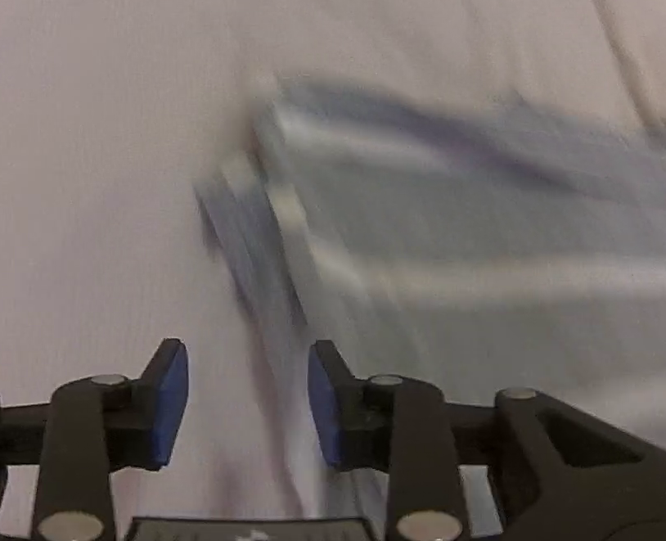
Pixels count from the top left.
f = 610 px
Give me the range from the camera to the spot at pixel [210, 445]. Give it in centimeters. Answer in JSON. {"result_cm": 21.1}
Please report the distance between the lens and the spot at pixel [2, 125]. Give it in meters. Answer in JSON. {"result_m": 0.231}
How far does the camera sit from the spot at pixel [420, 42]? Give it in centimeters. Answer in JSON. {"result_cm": 32.7}
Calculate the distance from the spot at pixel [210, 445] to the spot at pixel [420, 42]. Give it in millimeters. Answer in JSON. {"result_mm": 241}
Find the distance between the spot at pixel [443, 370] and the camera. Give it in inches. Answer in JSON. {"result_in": 9.4}
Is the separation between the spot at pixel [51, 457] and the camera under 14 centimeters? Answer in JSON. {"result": true}
